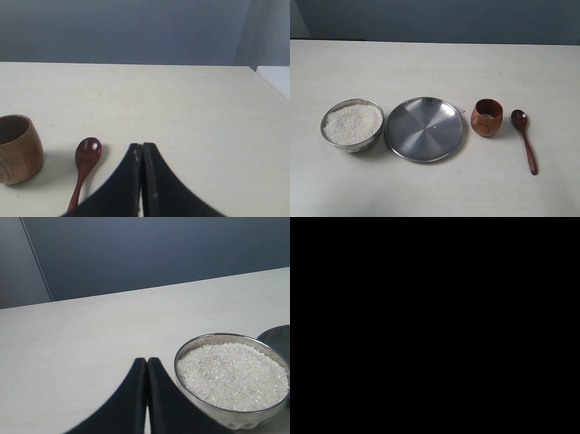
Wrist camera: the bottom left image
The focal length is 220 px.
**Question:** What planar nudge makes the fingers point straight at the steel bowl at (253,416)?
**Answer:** 4.3 inches right, then 4.1 inches down

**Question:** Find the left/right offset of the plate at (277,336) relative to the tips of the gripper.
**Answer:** 9.3 inches right

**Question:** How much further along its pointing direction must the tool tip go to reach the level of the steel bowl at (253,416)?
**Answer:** Approximately 3.0 inches

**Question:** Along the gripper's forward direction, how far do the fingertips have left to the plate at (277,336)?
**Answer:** Approximately 10.3 inches

